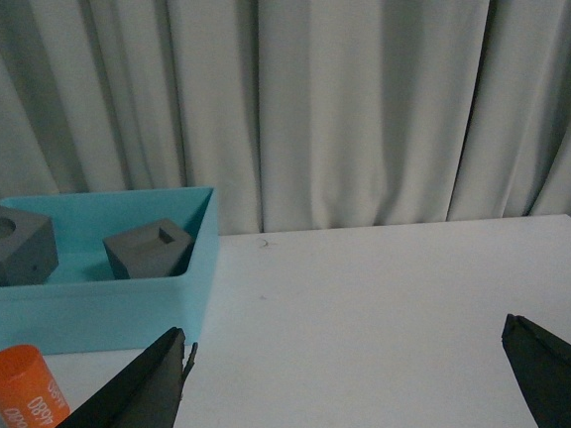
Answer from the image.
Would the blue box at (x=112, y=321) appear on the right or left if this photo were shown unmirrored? left
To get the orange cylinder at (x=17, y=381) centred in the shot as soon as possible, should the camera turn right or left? left
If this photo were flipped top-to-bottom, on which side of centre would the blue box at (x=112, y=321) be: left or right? left
